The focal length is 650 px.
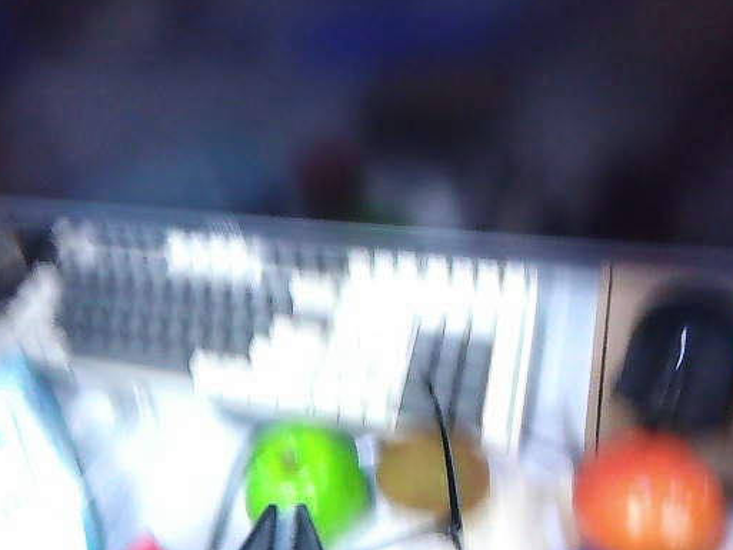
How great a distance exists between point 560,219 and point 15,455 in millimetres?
405

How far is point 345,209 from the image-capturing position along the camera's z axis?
34.6 centimetres

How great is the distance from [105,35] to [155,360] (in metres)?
0.28

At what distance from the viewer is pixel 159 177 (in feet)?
1.19

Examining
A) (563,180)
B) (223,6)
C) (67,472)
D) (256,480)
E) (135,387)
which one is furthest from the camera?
(135,387)

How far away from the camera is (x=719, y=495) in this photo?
0.35 meters

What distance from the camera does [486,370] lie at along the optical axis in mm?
445

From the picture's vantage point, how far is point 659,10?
0.734ft

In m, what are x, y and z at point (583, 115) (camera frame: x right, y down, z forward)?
(0.088, -0.065, 0.264)

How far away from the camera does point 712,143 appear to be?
26.2 centimetres

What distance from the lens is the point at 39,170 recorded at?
1.261ft

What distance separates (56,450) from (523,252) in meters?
0.36

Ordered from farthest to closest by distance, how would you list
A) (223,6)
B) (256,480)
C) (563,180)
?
(256,480) → (563,180) → (223,6)

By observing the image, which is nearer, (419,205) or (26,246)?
(419,205)

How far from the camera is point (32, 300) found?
1.829ft

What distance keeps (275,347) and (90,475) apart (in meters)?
0.17

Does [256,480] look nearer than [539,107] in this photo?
No

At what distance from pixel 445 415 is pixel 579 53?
26.0 cm

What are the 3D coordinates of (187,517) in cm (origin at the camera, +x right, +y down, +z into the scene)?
(-12.5, 17.0, 45.9)

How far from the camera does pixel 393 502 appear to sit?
0.41 metres

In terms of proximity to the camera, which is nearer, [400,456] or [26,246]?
[400,456]

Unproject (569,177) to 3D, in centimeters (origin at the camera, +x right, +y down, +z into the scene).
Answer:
(9.1, -4.4, 29.3)

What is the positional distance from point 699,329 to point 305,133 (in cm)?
28.4
